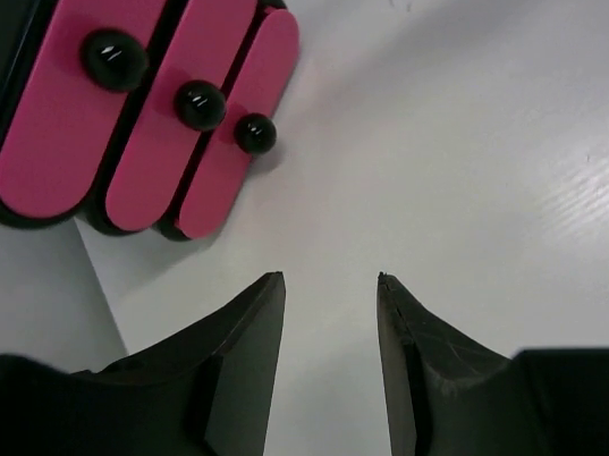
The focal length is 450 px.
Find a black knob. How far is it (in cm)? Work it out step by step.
Location: (113, 59)
Opposite edges: (100, 86), (126, 33)
Apparent size = √((126 − 100)² + (86 − 33)²) = 59 px
Real size ≈ 2.8 cm
Distance from the camera = focal length × real size ÷ apparent size = 450 × 2.8 ÷ 59 = 21.4 cm
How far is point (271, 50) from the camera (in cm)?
31.8
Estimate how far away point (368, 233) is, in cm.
32.5
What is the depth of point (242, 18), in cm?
28.1
